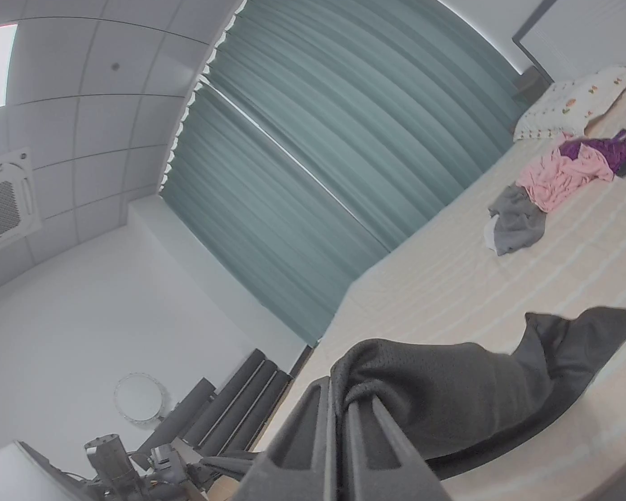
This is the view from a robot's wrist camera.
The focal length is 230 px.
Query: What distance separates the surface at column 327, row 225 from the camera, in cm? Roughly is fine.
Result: Somewhere near 210 cm.
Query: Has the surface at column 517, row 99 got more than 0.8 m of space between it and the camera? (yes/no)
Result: Yes.
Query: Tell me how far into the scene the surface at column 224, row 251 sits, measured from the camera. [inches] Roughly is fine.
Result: I'd estimate 110 in.
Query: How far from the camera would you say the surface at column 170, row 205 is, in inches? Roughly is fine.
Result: I'd estimate 113 in.
